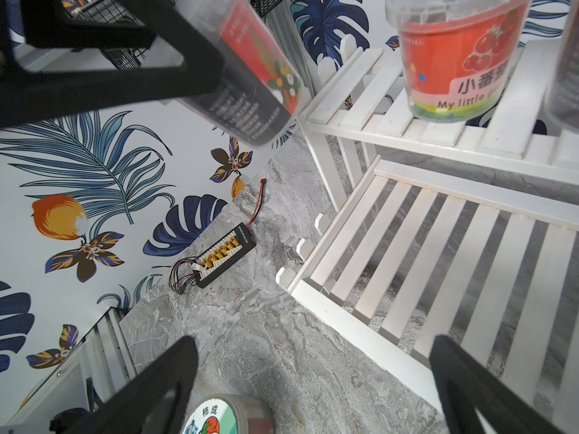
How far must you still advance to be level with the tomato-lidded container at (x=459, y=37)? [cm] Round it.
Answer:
~7 centimeters.
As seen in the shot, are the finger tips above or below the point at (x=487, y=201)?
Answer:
Below.
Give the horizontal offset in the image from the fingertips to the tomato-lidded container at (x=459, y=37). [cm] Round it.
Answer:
6 centimeters right.
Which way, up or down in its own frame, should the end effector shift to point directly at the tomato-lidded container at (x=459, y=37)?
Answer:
Up.
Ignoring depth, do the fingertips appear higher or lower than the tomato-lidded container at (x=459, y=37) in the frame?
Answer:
Lower.
